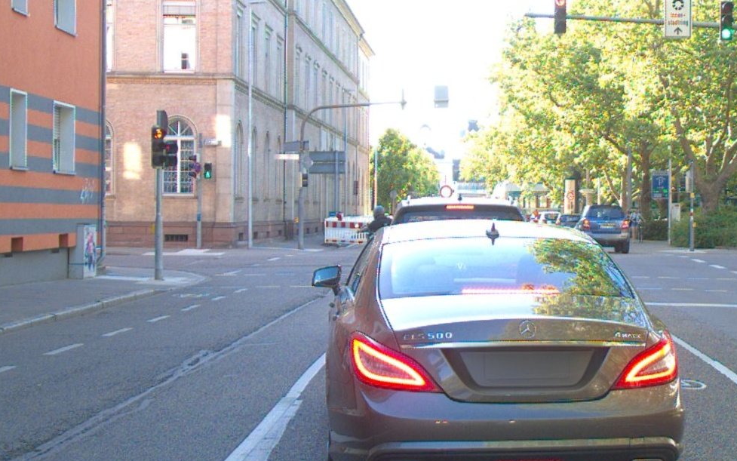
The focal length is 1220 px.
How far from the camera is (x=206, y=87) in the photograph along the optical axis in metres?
45.0

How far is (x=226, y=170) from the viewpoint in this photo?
44.9 metres

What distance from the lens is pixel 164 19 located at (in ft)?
148

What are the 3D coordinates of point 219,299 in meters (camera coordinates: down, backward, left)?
(1.15, -21.70, 2.57)

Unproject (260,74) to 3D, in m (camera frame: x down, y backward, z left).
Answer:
(-6.11, -50.61, 4.37)

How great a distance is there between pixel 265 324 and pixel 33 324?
3142 millimetres

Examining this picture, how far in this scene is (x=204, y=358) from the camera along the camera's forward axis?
43.6 ft

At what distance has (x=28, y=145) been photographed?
77.2ft

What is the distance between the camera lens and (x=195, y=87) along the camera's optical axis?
44993mm

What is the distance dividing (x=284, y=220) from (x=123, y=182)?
40.5ft

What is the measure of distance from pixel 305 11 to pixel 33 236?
39.1 m

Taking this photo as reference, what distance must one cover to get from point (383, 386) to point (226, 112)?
39772mm

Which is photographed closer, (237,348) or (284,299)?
(237,348)

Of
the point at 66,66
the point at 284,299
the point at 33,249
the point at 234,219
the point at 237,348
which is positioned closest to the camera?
the point at 237,348

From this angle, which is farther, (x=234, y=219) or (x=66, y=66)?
(x=234, y=219)

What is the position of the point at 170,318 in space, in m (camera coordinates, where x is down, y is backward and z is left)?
(1.22, -18.21, 2.86)

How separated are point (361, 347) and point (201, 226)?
129ft

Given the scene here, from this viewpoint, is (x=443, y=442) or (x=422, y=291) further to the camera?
(x=422, y=291)

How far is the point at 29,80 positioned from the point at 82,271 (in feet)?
15.1

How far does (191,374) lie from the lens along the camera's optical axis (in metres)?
11.8

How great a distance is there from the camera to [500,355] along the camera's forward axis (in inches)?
225

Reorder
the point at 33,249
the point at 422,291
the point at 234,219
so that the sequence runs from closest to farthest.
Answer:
the point at 422,291 → the point at 33,249 → the point at 234,219

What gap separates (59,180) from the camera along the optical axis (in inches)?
994
